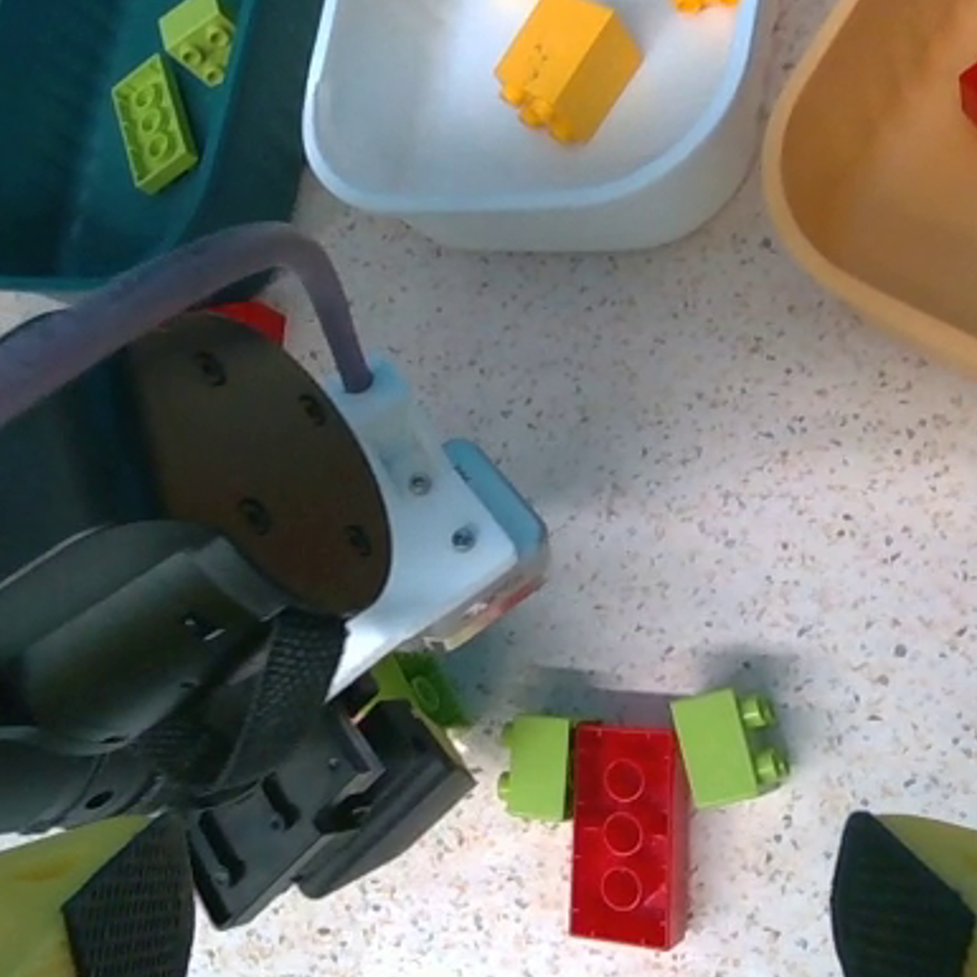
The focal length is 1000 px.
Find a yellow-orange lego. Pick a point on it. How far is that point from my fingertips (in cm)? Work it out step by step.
Where the fingertips would meet: pixel (510, 863), depth ≈ 9.3 cm
Yellow-orange lego: pixel (574, 59), depth ≈ 35.2 cm
Forward = object depth - fingertip depth = 35.2 - 9.3 = 25.9 cm
Right of the fingertips ≈ 2.7 cm
Down from the fingertips ≈ -18.9 cm
Total distance = √(forward² + right² + down²) = √(25.9² + 2.7² + (-18.9)²) = 32.2 cm
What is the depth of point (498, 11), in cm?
41.0
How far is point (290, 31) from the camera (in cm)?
41.3
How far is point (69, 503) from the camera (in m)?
0.125
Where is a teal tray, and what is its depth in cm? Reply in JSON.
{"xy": [44, 211], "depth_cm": 48.9}
